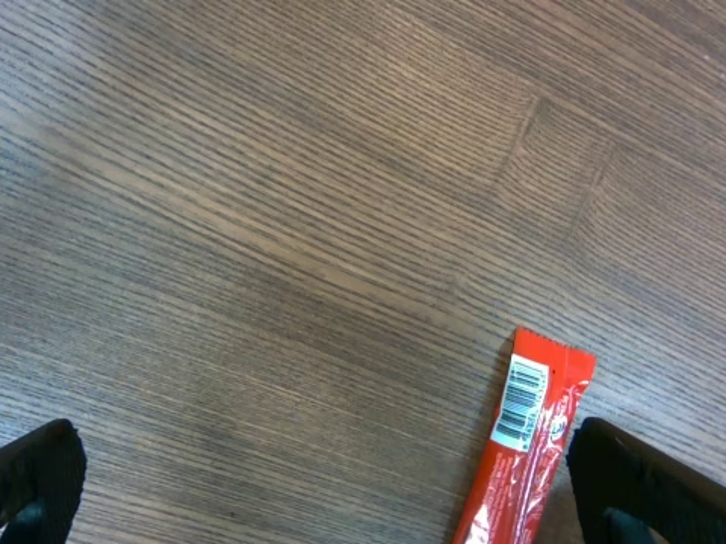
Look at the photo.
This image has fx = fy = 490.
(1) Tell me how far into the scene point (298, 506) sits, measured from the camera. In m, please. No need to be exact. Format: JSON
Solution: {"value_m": 0.17}
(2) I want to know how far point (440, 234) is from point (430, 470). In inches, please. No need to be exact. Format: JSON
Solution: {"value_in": 3}
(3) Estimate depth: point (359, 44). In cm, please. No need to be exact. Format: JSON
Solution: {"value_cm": 17}
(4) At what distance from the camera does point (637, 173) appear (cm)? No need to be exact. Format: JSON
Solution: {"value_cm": 20}
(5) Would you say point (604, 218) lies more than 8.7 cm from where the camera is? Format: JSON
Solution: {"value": true}
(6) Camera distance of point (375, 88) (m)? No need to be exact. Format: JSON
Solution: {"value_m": 0.17}
